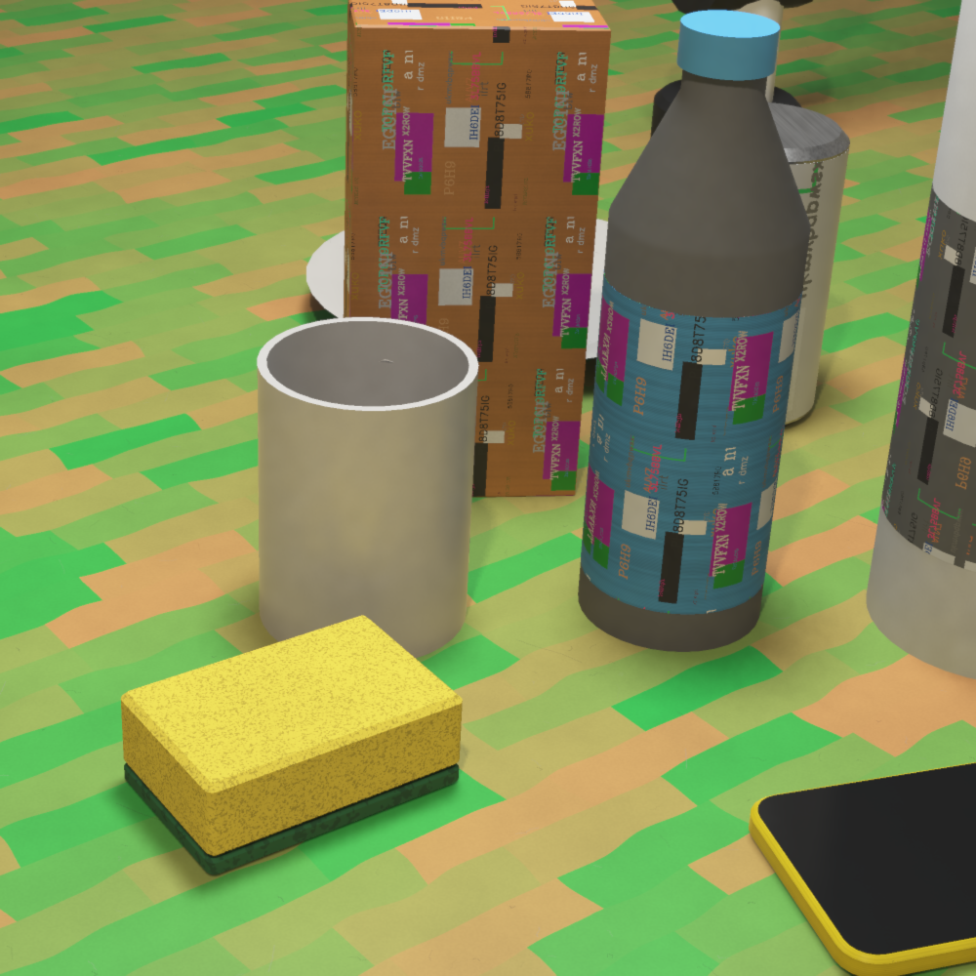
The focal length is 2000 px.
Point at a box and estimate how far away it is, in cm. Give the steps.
Pixel: (483, 206)
Opposite edges: (345, 246), (594, 249)
Span in the image = √((594 − 345)² + (249 − 246)²) = 249 px
Actual span ≈ 8.9 cm
Distance from the camera = focal length × actual span ÷ span in the image = 2000 × 8.9 ÷ 249 = 71.5 cm
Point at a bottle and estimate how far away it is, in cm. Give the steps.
Pixel: (695, 354)
Opposite edges: (656, 649), (735, 11)
Span in the image = √((735 − 656)² + (649 − 11)²) = 643 px
Actual span ≈ 21.1 cm
Distance from the camera = focal length × actual span ÷ span in the image = 2000 × 21.1 ÷ 643 = 65.6 cm
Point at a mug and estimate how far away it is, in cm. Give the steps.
Pixel: (366, 478)
Opposite edges: (355, 616), (370, 318)
Span in the image = √((370 − 355)² + (616 − 318)²) = 298 px
Actual span ≈ 10.2 cm
Distance from the camera = focal length × actual span ÷ span in the image = 2000 × 10.2 ÷ 298 = 68.5 cm
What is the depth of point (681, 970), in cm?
53.7
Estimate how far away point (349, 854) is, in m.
0.573
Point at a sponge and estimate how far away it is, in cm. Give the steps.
Pixel: (289, 742)
Opposite edges: (138, 793), (453, 691)
Span in the image = √((453 − 138)² + (793 − 691)²) = 331 px
Actual span ≈ 9.7 cm
Distance from the camera = focal length × actual span ÷ span in the image = 2000 × 9.7 ÷ 331 = 58.6 cm
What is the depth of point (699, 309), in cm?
61.6
